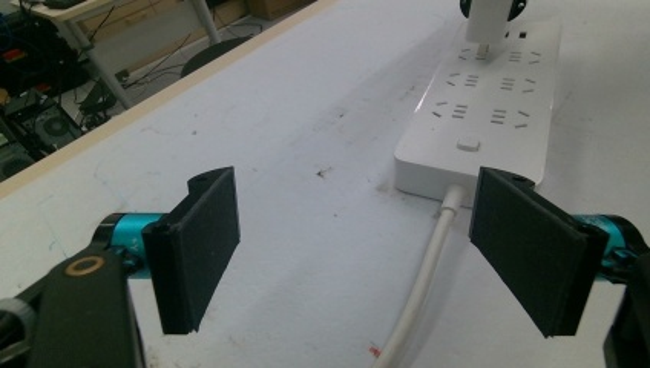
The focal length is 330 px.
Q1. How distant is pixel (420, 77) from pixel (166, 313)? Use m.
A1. 0.318 m

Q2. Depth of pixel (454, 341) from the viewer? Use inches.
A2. 6.1 in

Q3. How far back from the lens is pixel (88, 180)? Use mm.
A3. 306 mm

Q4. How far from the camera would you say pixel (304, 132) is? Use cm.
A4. 29.7 cm

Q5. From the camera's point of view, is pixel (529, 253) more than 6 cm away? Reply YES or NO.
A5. YES

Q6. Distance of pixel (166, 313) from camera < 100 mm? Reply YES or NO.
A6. YES

